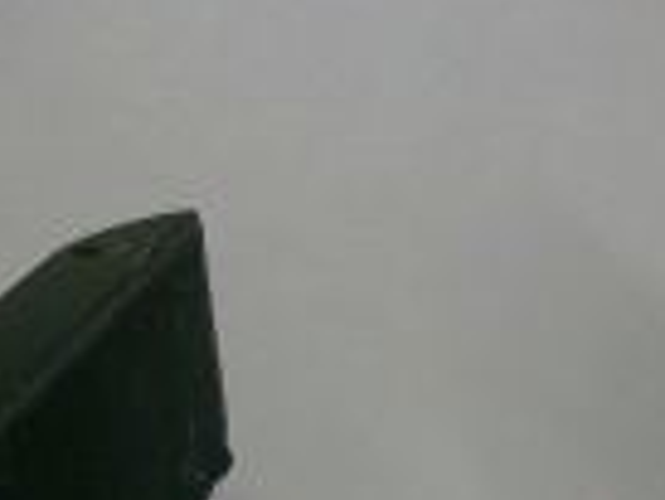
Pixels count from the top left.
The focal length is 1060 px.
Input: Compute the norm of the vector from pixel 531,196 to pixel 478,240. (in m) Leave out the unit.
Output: 0.012
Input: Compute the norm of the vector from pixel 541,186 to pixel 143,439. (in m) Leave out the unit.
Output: 0.109
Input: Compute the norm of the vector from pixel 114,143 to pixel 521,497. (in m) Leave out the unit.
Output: 0.116
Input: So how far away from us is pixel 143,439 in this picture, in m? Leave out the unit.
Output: 0.088
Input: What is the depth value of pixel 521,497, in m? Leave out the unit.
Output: 0.152
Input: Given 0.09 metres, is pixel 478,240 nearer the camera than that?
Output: nope
